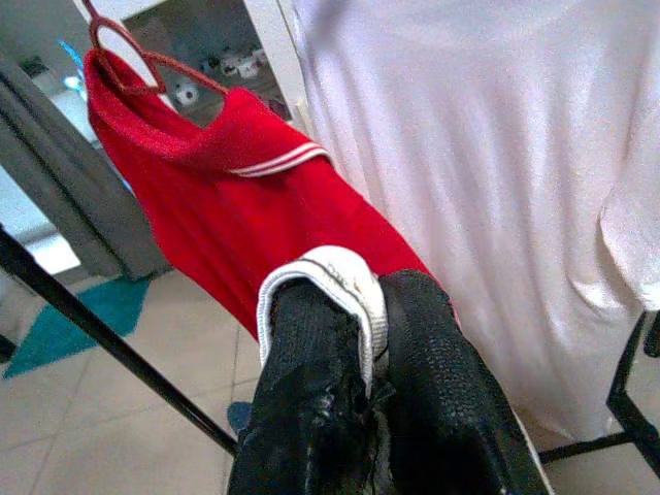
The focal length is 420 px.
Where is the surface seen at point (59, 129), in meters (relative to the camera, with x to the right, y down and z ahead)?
(-0.754, -0.317, 1.158)

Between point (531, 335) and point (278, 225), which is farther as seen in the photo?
point (531, 335)

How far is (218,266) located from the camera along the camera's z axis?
48.8cm

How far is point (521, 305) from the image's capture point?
483 millimetres

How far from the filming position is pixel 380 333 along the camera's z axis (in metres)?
0.074

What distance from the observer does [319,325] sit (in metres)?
0.067

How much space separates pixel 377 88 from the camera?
418 millimetres

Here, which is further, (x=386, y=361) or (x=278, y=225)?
(x=278, y=225)

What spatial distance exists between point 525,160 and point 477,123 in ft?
0.181

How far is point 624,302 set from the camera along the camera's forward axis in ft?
1.348

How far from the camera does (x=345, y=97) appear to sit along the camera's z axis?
43.9cm

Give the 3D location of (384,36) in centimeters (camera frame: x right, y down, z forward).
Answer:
(5.0, -19.2, 38.6)

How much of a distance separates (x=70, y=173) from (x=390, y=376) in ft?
4.562

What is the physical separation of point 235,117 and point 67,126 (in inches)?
45.67

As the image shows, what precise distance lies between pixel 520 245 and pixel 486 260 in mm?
44

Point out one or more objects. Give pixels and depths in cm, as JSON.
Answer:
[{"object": "rack", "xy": [94, 325], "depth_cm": 51.0}, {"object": "white hem", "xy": [345, 272], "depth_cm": 7.5}]

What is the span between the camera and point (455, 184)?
0.436 metres

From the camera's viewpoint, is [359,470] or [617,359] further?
[617,359]
